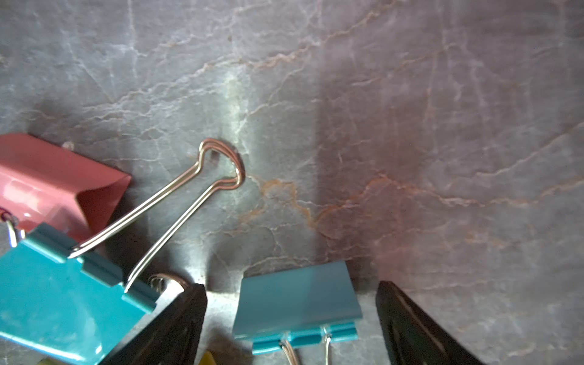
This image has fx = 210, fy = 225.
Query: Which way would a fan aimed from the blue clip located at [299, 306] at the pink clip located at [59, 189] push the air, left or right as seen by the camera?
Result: left
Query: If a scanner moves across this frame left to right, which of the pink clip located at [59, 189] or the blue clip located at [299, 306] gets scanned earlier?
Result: the pink clip
